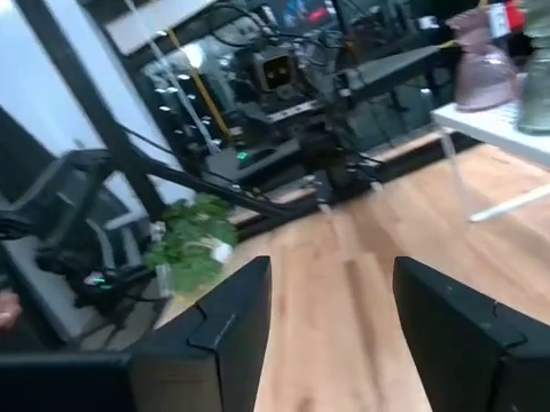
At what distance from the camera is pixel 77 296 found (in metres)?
0.88

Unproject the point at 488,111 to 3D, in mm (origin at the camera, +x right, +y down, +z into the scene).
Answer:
(213, -94, 352)

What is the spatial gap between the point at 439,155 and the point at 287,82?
1.163 ft

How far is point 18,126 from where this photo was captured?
2926 mm

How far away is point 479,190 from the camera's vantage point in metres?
0.53

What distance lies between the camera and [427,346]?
0.266 ft

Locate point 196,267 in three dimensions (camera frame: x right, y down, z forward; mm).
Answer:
(-134, 106, 652)

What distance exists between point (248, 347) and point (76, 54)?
2.467ft

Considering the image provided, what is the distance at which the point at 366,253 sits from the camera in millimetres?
522

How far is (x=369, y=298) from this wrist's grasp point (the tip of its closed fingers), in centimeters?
35.0

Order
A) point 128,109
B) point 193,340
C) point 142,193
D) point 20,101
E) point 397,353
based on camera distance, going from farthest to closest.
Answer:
point 128,109 → point 20,101 → point 142,193 → point 397,353 → point 193,340

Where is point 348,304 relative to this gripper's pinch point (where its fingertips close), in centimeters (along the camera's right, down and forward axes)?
(7.0, 10.0, 33.1)

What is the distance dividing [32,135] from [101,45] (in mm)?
946

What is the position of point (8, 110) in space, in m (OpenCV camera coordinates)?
(-1.946, -0.701, 2.855)

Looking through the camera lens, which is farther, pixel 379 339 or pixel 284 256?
pixel 284 256

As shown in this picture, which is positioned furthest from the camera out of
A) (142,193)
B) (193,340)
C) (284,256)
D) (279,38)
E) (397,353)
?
(142,193)

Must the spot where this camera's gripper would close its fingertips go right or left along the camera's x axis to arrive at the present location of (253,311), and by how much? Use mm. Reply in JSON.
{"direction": "left", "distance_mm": 24}

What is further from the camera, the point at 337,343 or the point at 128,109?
the point at 128,109

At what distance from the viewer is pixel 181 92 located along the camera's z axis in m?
3.41

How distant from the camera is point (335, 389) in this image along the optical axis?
0.34m

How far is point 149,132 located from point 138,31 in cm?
84.4

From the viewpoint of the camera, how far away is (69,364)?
0.116 feet

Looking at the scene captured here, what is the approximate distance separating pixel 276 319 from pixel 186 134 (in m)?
3.25

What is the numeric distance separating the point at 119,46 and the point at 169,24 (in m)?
0.47

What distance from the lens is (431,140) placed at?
808 mm

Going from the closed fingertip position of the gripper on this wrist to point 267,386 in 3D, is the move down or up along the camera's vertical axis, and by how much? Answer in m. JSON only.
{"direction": "down", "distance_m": 0.167}
